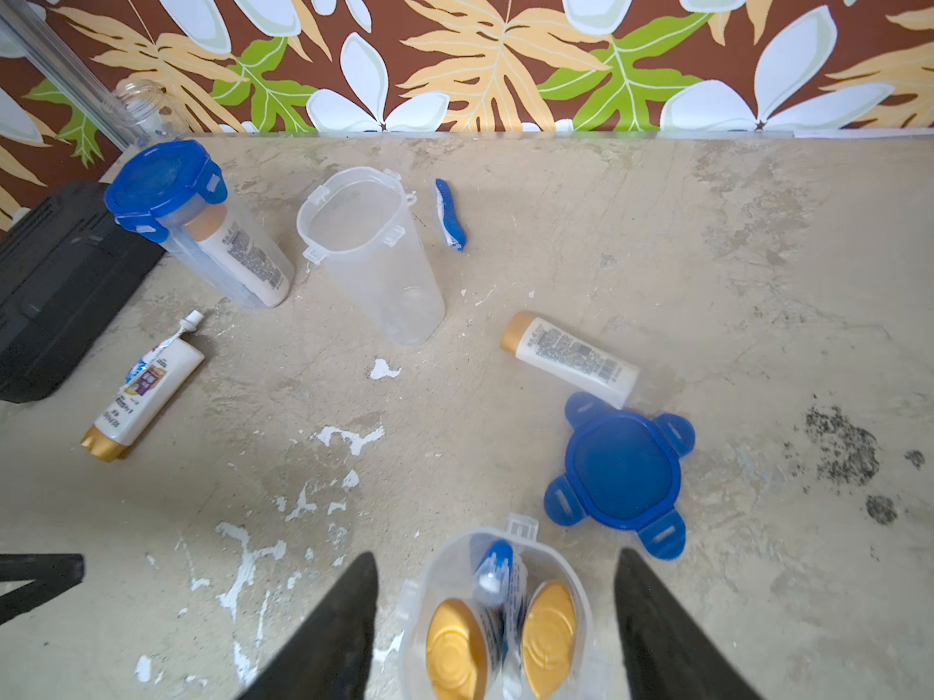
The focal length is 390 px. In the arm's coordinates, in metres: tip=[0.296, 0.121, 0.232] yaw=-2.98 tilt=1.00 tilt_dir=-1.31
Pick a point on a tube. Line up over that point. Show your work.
Tube: pixel (536, 341)
Going straight down, the gripper lands at: (526, 585)
Gap right in the image ≈ 0.009 m
Gap up in the image ≈ 0.177 m
Image right, in the arm's axes = (cos(yaw), sin(yaw)) = (cos(-2.98), sin(-2.98)) = (-0.987, -0.161)
Image up, in the arm's axes = (-sin(yaw), cos(yaw)) = (0.161, -0.987)
Move = gap right × image right + gap up × image up = 0.009 × (-0.987, -0.161) + 0.177 × (0.161, -0.987) = (0.020, -0.176) m
Goal = tip + move = (0.296, 0.121) + (0.020, -0.176) = (0.316, -0.055) m
Distance to move = √(0.020² + (-0.176)²) = 0.177 m
Lined up before moving (within 0.02 m)? 0.177 ≥ 0.02, so no
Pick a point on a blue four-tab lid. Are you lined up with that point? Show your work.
Blue four-tab lid: pixel (618, 485)
Going straight down, the gripper lands at: (526, 585)
Gap right in the image ≈ 0.065 m
Gap up in the image ≈ 0.066 m
Image right, in the arm's axes = (cos(yaw), sin(yaw)) = (cos(-2.98), sin(-2.98)) = (-0.987, -0.161)
Image up, in the arm's axes = (-sin(yaw), cos(yaw)) = (0.161, -0.987)
Move = gap right × image right + gap up × image up = 0.065 × (-0.987, -0.161) + 0.066 × (0.161, -0.987) = (-0.054, -0.076) m
Goal = tip + move = (0.296, 0.121) + (-0.054, -0.076) = (0.242, 0.045) m
Distance to move = √((-0.054)² + (-0.076)²) = 0.093 m
Lined up (within 0.02 m)? 0.093 ≥ 0.02, so no
